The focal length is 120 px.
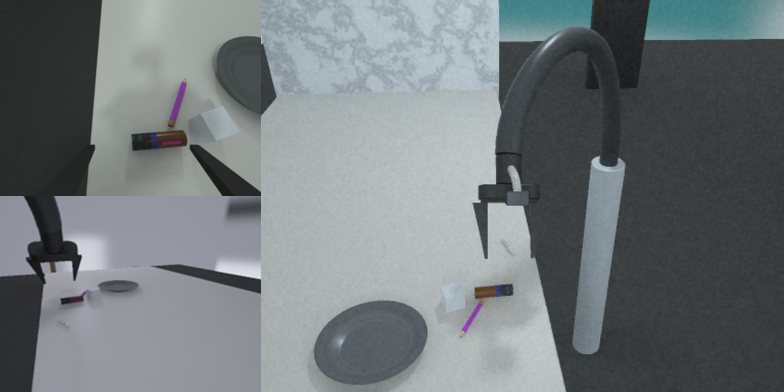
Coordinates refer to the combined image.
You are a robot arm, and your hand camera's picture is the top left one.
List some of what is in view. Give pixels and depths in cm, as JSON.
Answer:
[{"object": "cube", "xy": [213, 125], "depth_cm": 15.0}, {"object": "battery", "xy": [158, 140], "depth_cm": 15.4}, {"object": "pencil", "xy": [177, 104], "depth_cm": 18.8}]

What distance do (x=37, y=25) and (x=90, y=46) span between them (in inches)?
24.48

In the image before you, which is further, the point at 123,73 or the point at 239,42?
the point at 239,42

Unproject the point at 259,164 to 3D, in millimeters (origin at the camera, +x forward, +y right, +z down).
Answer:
(165, 172, 89)

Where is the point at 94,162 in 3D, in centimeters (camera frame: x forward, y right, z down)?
(16.1, -4.7, 8.4)

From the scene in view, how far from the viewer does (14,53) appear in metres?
1.077

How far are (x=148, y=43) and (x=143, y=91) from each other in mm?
112

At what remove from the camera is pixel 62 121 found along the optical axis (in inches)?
33.42

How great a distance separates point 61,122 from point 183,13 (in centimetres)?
89.4

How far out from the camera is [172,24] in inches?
10.83

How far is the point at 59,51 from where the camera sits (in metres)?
1.098

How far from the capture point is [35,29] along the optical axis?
3.952 ft

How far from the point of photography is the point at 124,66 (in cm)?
22.4

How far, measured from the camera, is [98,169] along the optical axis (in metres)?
0.158

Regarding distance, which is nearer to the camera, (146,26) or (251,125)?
(251,125)

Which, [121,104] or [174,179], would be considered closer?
[174,179]

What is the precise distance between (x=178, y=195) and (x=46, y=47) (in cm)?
138.6

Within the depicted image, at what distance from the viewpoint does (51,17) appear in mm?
1279
